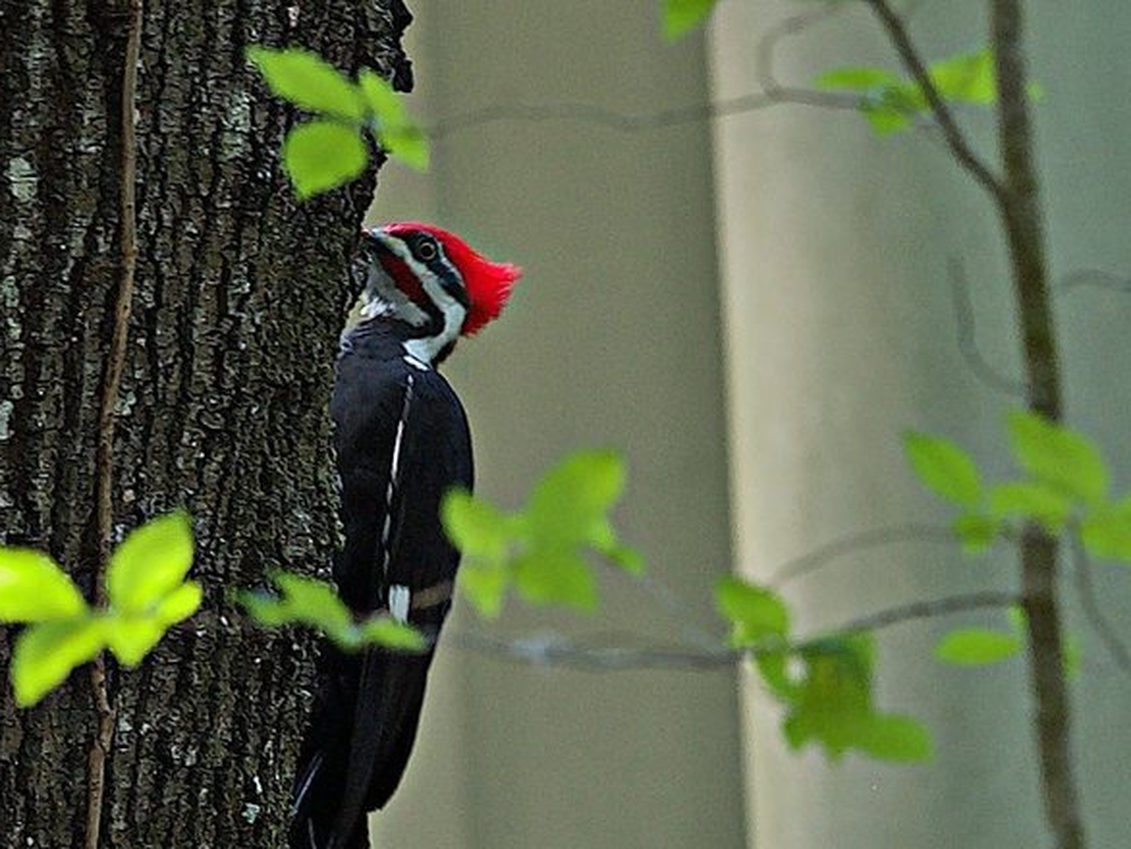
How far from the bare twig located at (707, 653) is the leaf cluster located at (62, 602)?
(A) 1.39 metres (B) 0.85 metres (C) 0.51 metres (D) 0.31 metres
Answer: D
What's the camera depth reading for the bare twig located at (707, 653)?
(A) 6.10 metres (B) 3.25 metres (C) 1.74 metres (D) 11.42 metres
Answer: C
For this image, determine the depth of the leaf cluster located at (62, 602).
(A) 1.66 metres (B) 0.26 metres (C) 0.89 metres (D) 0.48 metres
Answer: A
